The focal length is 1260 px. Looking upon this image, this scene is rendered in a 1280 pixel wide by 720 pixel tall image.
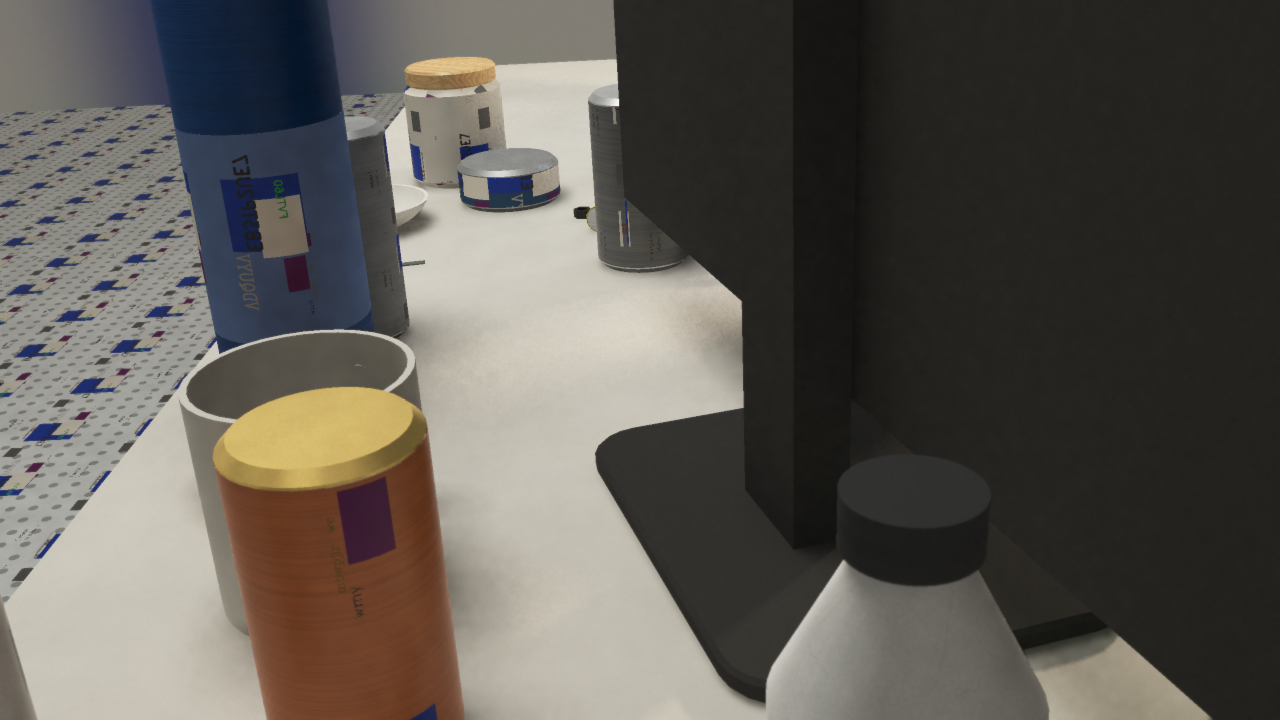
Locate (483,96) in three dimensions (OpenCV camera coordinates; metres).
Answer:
(-0.136, -0.228, 1.088)

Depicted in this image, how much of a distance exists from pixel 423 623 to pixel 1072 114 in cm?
24.7

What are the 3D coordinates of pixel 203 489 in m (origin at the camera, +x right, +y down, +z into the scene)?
(-0.169, 0.050, 0.485)

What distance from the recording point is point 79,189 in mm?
3913

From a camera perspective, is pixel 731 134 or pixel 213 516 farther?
pixel 731 134

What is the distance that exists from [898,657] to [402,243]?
0.776m

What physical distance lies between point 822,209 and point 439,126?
68.0 cm

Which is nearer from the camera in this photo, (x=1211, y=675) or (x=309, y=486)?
(x=1211, y=675)

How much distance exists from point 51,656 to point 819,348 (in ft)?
1.069

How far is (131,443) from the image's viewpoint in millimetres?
2227

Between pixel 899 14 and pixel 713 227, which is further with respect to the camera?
pixel 713 227

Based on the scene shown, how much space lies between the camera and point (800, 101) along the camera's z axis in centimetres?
44.9

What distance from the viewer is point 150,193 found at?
12.549 feet

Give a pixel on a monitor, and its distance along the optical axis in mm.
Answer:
(975,309), 402 mm

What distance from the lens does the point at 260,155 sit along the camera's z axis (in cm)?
64.2

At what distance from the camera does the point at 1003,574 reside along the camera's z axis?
49.8 centimetres

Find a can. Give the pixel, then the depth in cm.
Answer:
[509,179], 102.1 cm

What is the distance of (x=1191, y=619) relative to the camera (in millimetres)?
323

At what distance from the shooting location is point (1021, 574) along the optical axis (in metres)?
0.497
